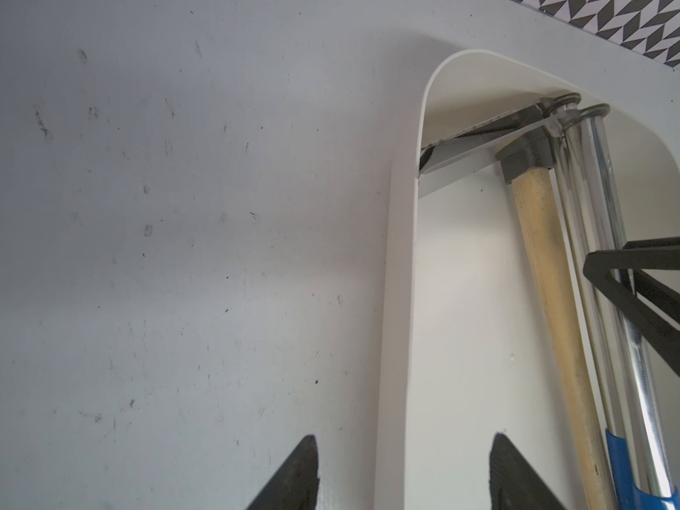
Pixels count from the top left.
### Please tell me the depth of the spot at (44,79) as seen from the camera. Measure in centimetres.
20 centimetres

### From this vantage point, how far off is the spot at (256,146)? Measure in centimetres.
22 centimetres

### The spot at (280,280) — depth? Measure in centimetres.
21 centimetres

